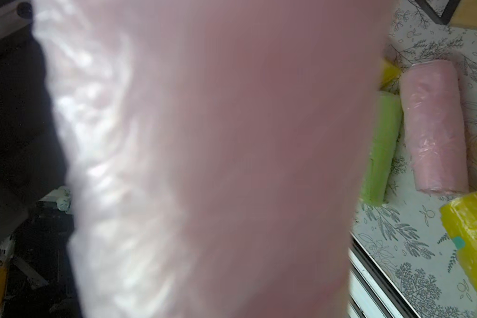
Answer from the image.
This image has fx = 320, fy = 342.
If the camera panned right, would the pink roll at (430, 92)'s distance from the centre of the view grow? no
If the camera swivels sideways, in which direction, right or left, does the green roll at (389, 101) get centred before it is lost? right
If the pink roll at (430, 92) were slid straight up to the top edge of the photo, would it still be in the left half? no
